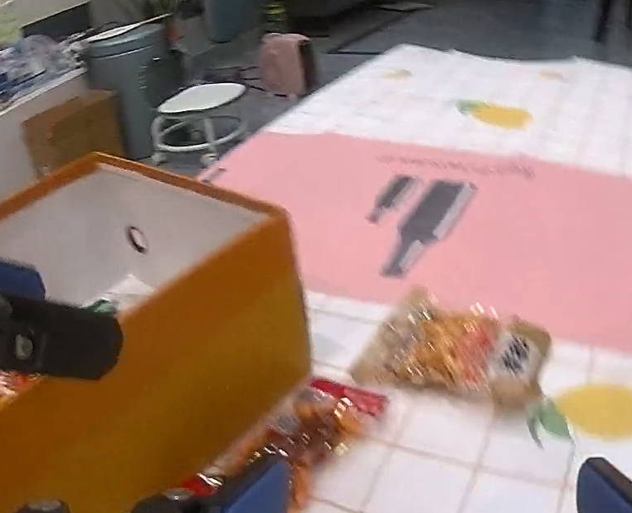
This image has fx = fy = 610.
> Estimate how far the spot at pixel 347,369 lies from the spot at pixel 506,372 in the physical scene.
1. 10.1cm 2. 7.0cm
1
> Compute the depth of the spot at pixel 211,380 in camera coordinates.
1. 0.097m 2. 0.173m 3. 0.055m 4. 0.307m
4
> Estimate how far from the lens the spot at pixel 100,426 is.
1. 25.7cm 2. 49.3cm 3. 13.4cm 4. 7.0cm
1
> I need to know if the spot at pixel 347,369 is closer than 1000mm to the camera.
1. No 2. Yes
2
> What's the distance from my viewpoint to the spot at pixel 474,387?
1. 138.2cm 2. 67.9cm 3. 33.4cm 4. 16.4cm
3
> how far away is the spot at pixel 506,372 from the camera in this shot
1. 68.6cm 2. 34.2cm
2
